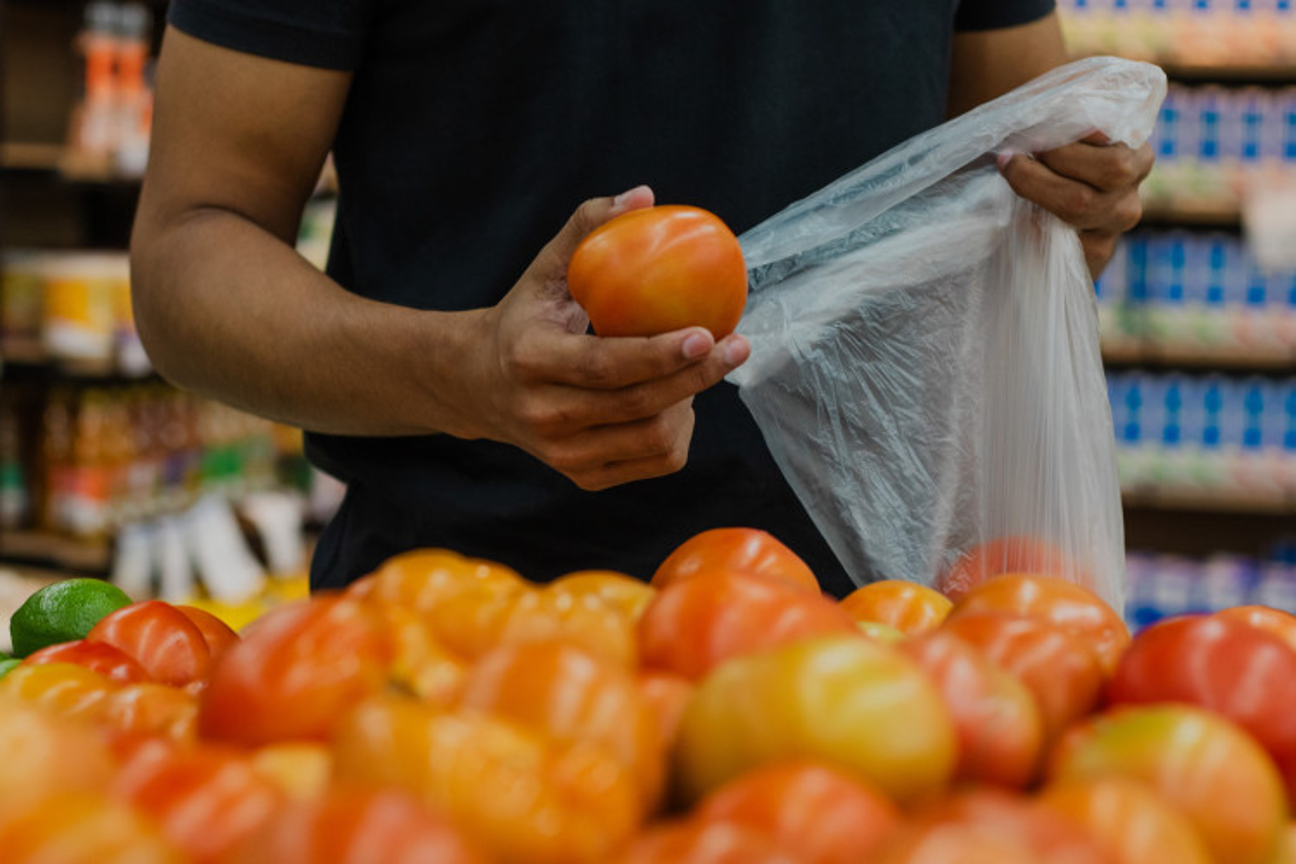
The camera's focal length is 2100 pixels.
The straight-line distance between the tomato held in hand at pixel column 660, row 273 and the crinkled plastic at pixel column 947, row 348 is 237 mm.
The true width of the crinkled plastic at pixel column 947, row 348 is 240 mm.
The longest visible dimension of the tomato held in hand at pixel column 660, row 273 is 76 mm.
